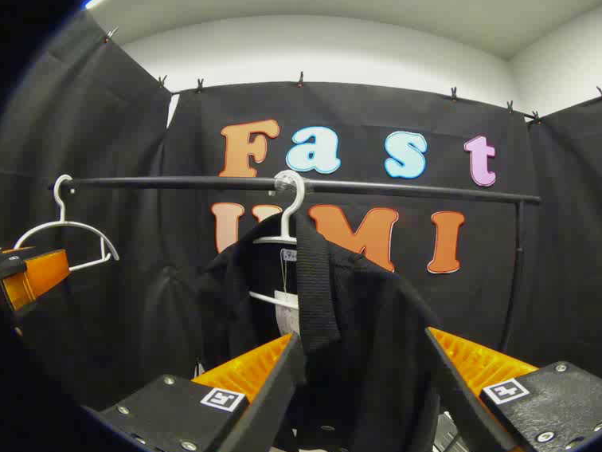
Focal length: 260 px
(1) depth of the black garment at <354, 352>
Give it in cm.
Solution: 24.9 cm.
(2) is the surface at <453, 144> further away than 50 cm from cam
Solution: Yep.
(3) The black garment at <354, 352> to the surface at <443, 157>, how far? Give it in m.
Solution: 1.137 m.
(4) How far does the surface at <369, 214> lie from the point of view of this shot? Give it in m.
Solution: 1.044 m.
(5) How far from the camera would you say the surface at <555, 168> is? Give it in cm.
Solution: 86.1 cm.
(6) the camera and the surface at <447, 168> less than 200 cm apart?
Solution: Yep.
